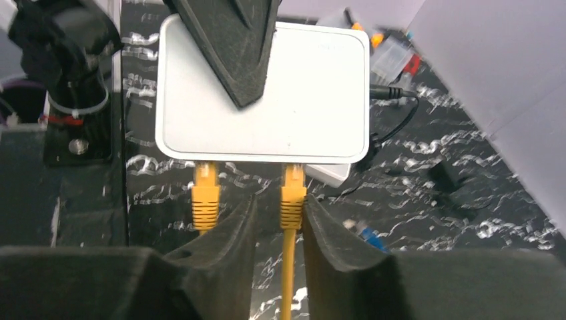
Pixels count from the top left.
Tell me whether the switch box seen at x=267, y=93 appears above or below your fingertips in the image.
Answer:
Above
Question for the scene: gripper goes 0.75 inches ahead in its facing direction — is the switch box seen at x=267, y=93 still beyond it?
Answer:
Yes
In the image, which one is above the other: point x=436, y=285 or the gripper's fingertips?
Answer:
The gripper's fingertips
